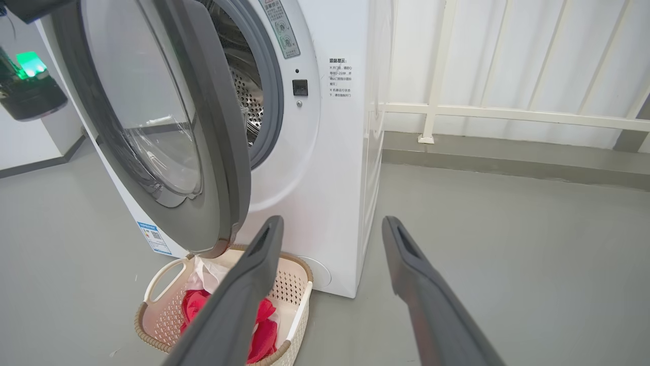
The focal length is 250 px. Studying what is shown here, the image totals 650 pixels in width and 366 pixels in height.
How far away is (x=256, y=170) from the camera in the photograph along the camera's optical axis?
0.45 meters

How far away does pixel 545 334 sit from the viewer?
46.3 cm

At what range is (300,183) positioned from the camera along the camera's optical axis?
411 mm

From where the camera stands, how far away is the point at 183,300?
0.50 m

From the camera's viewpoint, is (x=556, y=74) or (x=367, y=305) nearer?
(x=367, y=305)

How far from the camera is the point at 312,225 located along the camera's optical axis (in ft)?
1.49

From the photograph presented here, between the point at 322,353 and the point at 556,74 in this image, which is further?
the point at 556,74

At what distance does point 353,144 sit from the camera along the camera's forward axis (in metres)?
0.35

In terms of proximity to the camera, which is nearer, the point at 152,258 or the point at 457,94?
the point at 152,258

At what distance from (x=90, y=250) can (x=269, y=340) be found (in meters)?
0.70

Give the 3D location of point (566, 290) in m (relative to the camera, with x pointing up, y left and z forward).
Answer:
(-0.246, -0.563, 0.540)

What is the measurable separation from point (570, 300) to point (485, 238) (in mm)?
227

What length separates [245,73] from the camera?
68.2 centimetres

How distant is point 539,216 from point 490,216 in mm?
156

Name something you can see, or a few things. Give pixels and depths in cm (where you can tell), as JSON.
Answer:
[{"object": "white railing", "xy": [508, 112], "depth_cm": 95.4}, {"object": "basket", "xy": [147, 325], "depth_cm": 41.6}, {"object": "washing machine", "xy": [335, 178], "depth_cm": 38.7}, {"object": "door", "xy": [213, 127]}]

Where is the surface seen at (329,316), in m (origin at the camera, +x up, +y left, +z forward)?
(-0.285, -0.016, 0.529)

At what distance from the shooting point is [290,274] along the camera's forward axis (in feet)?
1.68

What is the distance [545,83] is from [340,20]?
1.10 metres
